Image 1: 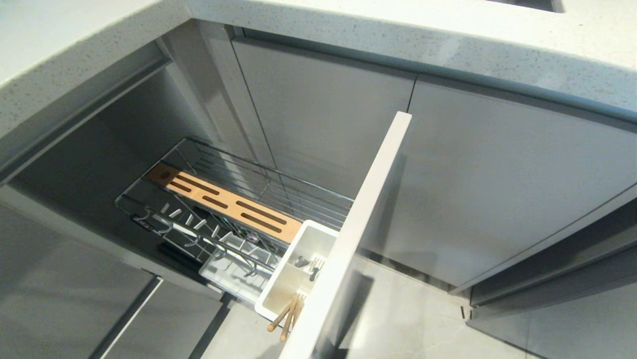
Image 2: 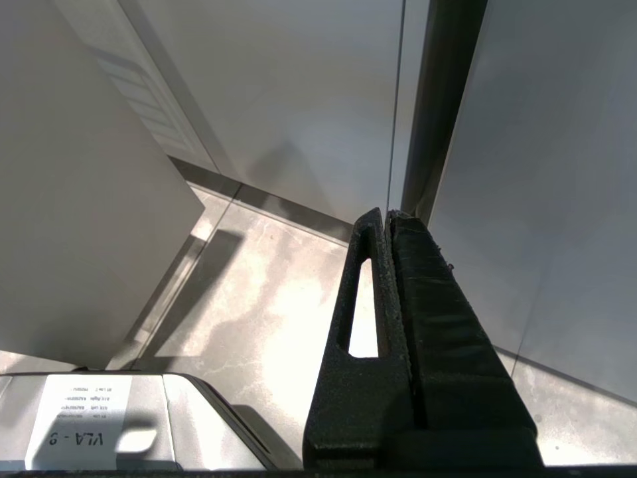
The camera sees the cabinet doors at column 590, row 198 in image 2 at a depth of 28.1 centimeters.
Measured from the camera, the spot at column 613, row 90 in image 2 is 20.5 centimeters away.
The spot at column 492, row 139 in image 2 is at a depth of 27.5 centimeters.
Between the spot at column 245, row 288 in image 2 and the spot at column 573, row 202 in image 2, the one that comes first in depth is the spot at column 573, row 202 in image 2.
